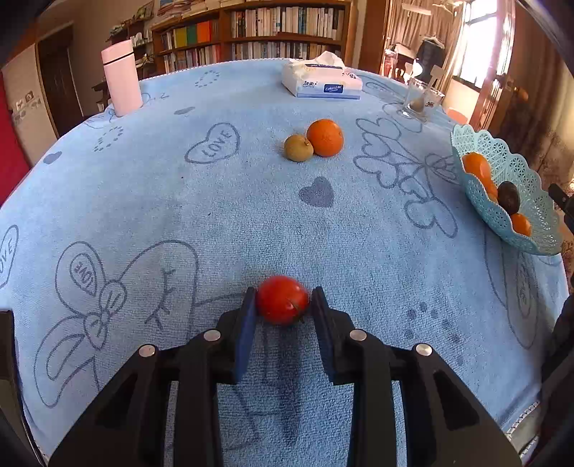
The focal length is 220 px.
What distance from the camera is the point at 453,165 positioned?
23.4 centimetres

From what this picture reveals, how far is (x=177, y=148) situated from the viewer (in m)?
0.212

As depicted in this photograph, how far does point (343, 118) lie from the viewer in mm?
266

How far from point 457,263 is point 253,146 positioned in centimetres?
22.6

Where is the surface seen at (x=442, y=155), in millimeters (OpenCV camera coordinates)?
(231, -119, 246)

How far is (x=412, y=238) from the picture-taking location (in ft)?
0.516

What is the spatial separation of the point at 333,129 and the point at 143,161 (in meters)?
0.206

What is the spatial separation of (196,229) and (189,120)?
0.191 metres

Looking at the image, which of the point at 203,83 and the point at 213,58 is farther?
the point at 213,58

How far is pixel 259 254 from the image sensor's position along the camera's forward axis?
0.144 metres

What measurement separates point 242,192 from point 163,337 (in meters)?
0.124

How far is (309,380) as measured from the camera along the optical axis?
0.318 ft

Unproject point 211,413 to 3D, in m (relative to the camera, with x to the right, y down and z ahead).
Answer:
(-0.020, 0.048, 0.044)

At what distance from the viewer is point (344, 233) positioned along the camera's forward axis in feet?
0.516

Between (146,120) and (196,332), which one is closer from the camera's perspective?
(196,332)

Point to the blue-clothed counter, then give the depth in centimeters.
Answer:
(215,216), 16.1 centimeters

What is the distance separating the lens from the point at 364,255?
0.147 m

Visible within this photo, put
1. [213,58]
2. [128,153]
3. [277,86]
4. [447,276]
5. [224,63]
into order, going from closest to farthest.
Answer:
[447,276], [128,153], [277,86], [224,63], [213,58]

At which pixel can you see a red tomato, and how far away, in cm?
(282, 301), 10.7 cm

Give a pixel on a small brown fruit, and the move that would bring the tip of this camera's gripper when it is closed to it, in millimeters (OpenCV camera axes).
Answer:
[299, 147], offset (14, -117, 61)
